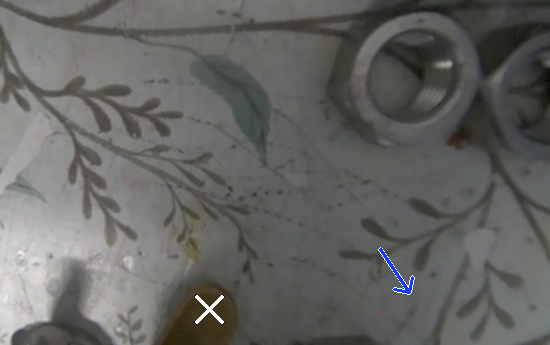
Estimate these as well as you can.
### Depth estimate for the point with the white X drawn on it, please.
About 9.9 centimeters from the camera.

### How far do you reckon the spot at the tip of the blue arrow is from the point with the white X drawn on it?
Somewhere around 4.8 centimeters.

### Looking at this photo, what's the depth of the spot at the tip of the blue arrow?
I'd estimate 10.9 centimeters.

